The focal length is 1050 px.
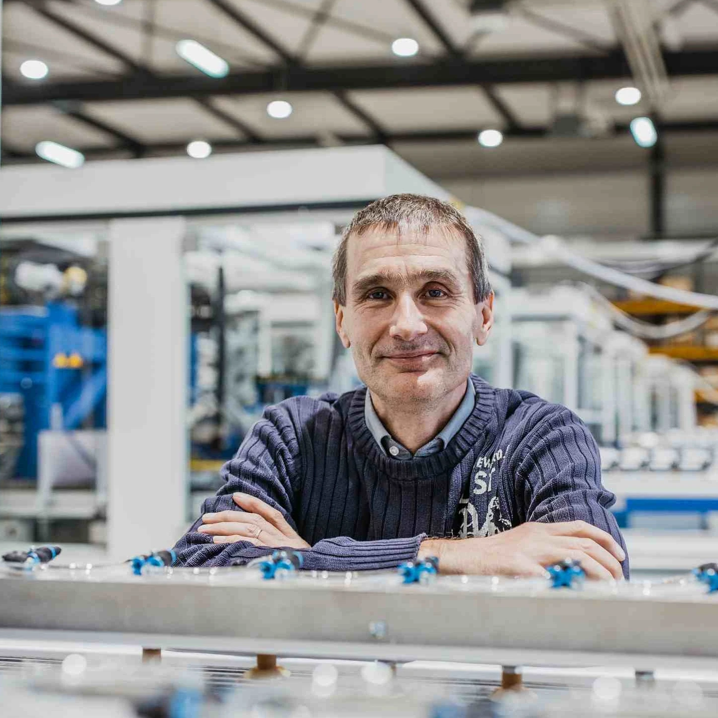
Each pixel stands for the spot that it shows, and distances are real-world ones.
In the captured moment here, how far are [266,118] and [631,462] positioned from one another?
8.23 m

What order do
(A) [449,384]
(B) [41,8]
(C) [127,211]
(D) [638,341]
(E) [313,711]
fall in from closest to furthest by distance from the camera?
(E) [313,711] < (A) [449,384] < (C) [127,211] < (B) [41,8] < (D) [638,341]

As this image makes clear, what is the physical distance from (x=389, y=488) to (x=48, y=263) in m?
4.17

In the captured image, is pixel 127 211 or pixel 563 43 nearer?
pixel 127 211

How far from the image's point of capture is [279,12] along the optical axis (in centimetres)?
826

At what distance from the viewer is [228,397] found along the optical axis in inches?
185

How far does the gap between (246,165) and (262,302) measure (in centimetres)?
117

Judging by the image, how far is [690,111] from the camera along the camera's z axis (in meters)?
10.8

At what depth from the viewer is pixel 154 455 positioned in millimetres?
3910

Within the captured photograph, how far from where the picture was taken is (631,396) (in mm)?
8549

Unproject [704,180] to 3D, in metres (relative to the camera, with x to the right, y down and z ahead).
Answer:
(3.98, -2.05, 11.94)

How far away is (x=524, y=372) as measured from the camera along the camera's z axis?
5551 millimetres

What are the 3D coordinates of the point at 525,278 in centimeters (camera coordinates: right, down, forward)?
(210, -101, 1315)

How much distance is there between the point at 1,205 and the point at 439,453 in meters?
3.04

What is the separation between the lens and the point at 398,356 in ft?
5.26

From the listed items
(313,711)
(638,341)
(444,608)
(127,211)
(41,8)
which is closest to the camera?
(313,711)

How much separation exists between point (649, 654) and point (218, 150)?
1158 cm

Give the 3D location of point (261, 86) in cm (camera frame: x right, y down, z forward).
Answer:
(-85, -240, 927)

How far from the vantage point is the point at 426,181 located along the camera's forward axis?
4.31 m

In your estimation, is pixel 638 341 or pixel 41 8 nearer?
pixel 41 8

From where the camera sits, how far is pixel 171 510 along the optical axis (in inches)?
153

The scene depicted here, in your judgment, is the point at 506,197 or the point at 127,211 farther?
the point at 506,197

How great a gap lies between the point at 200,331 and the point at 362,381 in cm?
320
